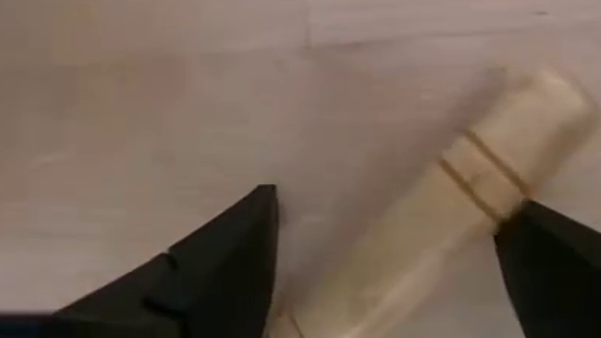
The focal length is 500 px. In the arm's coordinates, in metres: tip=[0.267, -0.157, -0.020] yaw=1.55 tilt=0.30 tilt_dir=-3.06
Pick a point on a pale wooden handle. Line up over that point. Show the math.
Pale wooden handle: pixel (472, 189)
Where the gripper would land: (393, 213)
Error right in the picture ≈ 0.013 m
Error up in the picture ≈ 0.008 m
Picture right, in the arm's axes = (cos(yaw), sin(yaw)) = (cos(1.55), sin(1.55)) = (0.021, 1.000)
Picture up, in the arm's axes = (-sin(yaw), cos(yaw)) = (-1.000, 0.021)
Move = error right · picture right + error up · picture up = 0.013 · (0.021, 1.000) + 0.008 · (-1.000, 0.021) = (-0.008, 0.013) m
Target = tip + move = (0.267, -0.157) + (-0.008, 0.013) = (0.259, -0.144) m
Length of the move = √((-0.008)² + 0.013²) = 0.015 m
Lined up before the move (within 0.02 m)? 0.015 < 0.02, so yes
